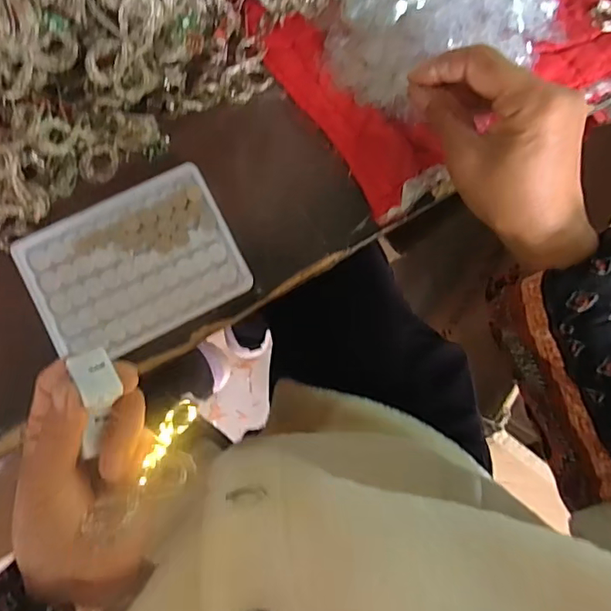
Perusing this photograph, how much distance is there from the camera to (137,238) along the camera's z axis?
1.090 feet

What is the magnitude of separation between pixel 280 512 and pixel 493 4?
1.190ft

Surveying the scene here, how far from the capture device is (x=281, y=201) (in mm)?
359

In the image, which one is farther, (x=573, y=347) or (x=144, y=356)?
(x=144, y=356)

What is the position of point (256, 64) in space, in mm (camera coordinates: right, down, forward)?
(-36, -172, 346)

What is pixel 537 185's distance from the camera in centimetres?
27.5

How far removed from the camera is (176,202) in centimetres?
33.4

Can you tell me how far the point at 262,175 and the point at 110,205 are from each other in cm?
10.6

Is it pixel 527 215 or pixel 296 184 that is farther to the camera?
pixel 296 184

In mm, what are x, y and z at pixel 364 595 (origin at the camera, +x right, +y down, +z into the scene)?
(22, 112, 218)

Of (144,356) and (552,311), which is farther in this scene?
(144,356)

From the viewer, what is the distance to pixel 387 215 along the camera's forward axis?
0.36 m

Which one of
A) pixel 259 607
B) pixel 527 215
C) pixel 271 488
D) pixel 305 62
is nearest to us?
pixel 259 607

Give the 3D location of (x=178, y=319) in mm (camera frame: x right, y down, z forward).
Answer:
(-86, 7, 340)

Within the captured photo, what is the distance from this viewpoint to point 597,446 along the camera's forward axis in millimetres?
316

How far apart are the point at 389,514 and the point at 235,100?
27.4cm

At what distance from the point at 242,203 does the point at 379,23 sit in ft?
0.54

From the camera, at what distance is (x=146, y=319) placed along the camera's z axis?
338 mm

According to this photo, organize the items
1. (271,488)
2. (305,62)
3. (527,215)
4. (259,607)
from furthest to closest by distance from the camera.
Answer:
(305,62) → (271,488) → (527,215) → (259,607)

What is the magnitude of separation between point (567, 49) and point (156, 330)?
0.36 m

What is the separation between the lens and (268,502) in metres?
0.30

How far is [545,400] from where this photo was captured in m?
0.33

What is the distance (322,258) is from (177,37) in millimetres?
172
